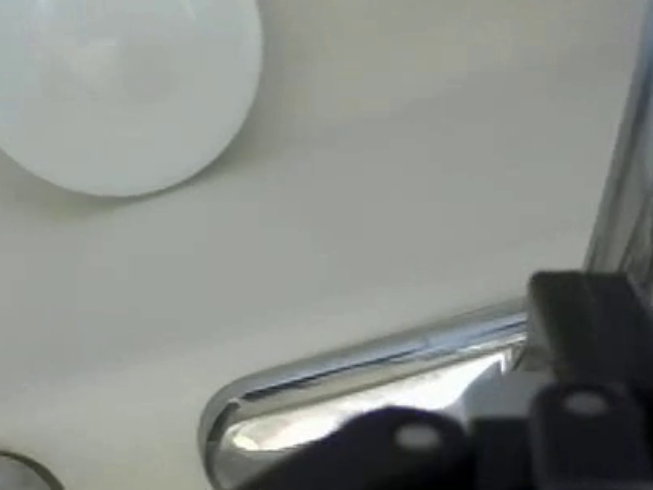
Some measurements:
Q: Hey, which is nearer the camera, the spot at pixel (33, 132) or the spot at pixel (150, 328)? Answer in a sentence.
A: The spot at pixel (150, 328) is closer to the camera.
Q: Next: the spot at pixel (258, 144) or the spot at pixel (544, 427), which is closer to the camera? Answer in a sentence.
A: That would be the spot at pixel (544, 427).
Q: What's the camera depth reading for the spot at pixel (147, 440) in mm? Answer in a sentence.
A: The camera is 408 millimeters from the spot at pixel (147, 440).
Q: Judging from the image, how far is the spot at pixel (544, 427) from the spot at pixel (632, 186) in mm? Tell me briefly.
A: About 154 millimeters apart.
Q: Please estimate how far the spot at pixel (147, 440) lies from the spot at pixel (258, 144). (in mm) Tell me briefly.
A: Somewhere around 171 millimeters.
